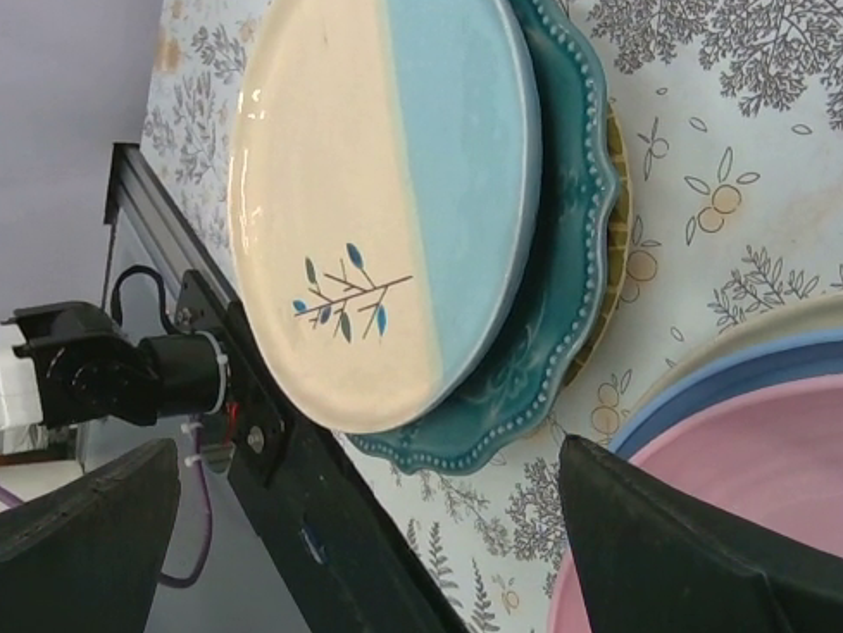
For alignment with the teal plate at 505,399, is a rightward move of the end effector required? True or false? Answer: True.
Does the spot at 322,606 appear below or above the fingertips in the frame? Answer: Below.
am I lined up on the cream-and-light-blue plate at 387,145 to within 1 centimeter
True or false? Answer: False.
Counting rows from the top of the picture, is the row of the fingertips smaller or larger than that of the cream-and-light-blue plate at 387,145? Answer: Larger.
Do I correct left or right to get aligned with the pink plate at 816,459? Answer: Right.
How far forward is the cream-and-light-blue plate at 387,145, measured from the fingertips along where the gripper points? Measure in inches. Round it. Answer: 6 inches.
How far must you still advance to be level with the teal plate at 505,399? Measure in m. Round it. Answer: 0.06 meters.
